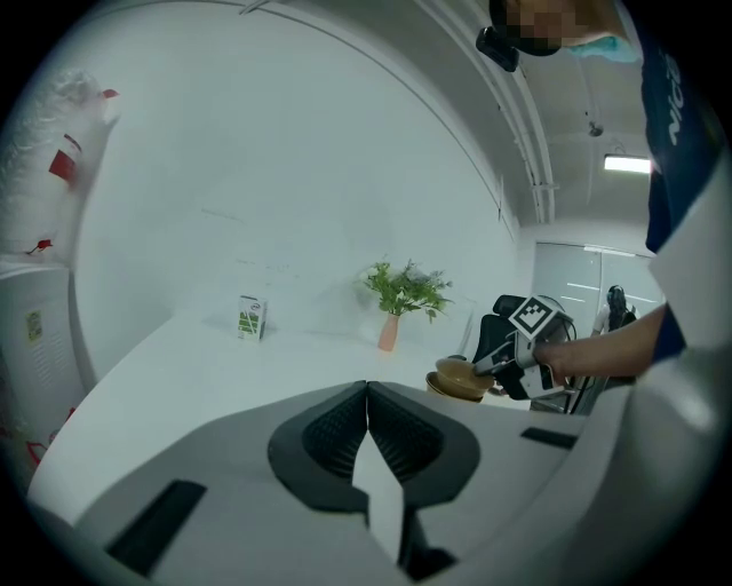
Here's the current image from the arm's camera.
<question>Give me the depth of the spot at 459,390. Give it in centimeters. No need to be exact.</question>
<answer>That's 26 cm.</answer>
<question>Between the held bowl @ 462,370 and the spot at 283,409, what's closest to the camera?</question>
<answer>The spot at 283,409 is nearer.</answer>
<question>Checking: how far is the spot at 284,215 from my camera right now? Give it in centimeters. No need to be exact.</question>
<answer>I'd estimate 47 cm.</answer>
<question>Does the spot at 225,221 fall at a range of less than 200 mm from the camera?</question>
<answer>no</answer>
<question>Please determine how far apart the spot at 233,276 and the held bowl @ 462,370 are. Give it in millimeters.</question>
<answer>It comes to 618 mm.</answer>
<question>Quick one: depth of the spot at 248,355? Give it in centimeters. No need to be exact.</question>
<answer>The spot at 248,355 sits about 32 cm away.</answer>
